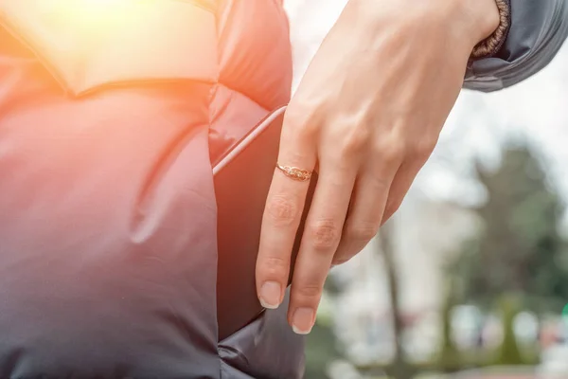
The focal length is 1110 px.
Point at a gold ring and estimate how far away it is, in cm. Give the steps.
Position in the image: (295, 172)
Edges: (276, 167), (310, 177)
Size in the image = sqrt((310 - 276)**2 + (177 - 167)**2) = 35 px
Real size ~ 1.7 cm
Distance = focal length * real size / size in the image = 1110 * 1.7 / 35 = 53.9 cm
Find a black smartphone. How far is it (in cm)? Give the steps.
Position in the image: (245, 221)
Edges: (226, 336), (264, 118)
Size in the image = sqrt((264 - 226)**2 + (336 - 118)**2) = 221 px
Real size ~ 10.9 cm
Distance = focal length * real size / size in the image = 1110 * 10.9 / 221 = 54.7 cm
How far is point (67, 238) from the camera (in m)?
0.515
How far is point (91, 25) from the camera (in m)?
0.559
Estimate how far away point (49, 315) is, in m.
0.507
